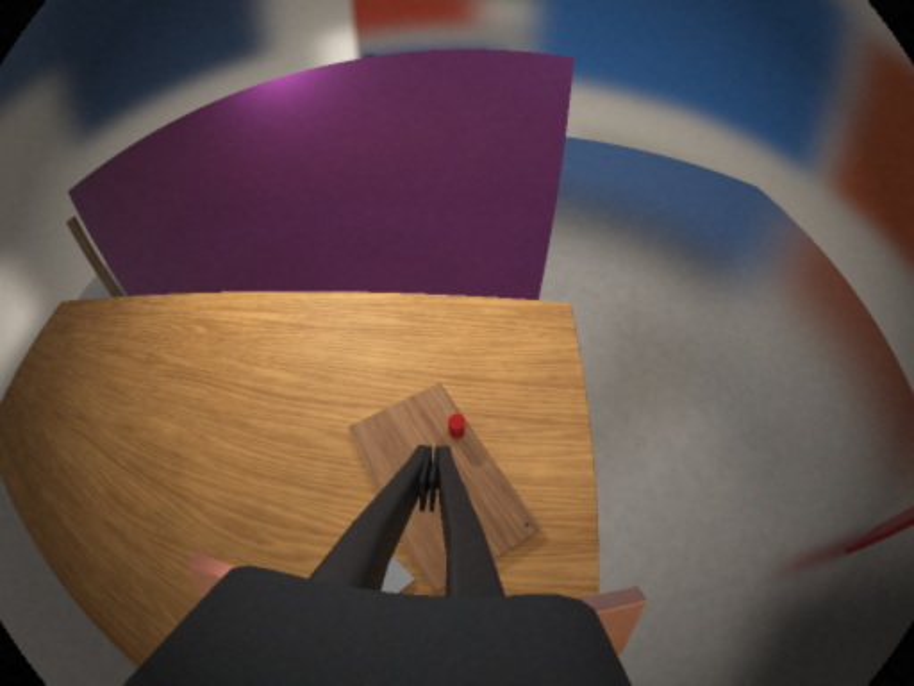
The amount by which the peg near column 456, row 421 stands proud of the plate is 2 cm.
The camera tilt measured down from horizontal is 50°.
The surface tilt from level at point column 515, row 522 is 1°.
